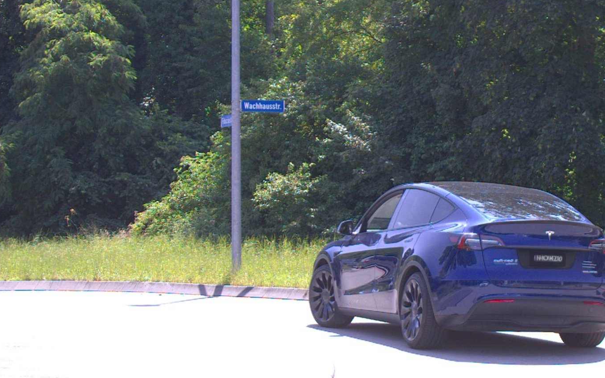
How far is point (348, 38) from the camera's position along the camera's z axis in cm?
4379

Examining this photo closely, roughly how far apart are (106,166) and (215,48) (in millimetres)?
6740

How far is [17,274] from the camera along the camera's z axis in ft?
89.5

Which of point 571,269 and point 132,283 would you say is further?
point 132,283

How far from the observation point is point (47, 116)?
48.9m

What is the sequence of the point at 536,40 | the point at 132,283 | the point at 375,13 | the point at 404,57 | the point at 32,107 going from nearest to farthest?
the point at 132,283 → the point at 536,40 → the point at 404,57 → the point at 375,13 → the point at 32,107

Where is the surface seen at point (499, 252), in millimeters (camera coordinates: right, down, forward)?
(1735, 556, 13374)

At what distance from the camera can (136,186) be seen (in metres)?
48.3

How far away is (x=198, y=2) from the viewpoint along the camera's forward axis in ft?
184

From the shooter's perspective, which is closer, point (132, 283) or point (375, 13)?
point (132, 283)

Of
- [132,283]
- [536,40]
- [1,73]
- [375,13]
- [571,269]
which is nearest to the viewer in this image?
[571,269]

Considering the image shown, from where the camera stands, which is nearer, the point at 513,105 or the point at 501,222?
the point at 501,222

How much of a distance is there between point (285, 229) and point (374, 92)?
4080 millimetres

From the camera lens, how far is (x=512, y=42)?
115ft

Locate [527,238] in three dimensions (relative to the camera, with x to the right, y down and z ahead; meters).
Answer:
(1.96, 0.43, 13.22)

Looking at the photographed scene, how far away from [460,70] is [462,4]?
197 centimetres

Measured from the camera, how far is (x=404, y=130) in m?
37.3

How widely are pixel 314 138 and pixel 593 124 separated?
8.06m

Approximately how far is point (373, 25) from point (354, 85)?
321 cm

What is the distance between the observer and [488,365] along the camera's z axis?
13.0m

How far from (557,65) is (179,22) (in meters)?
23.6

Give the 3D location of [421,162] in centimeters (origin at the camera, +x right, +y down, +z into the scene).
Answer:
(292, -65, 3731)

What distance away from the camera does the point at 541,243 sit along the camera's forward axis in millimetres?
13300
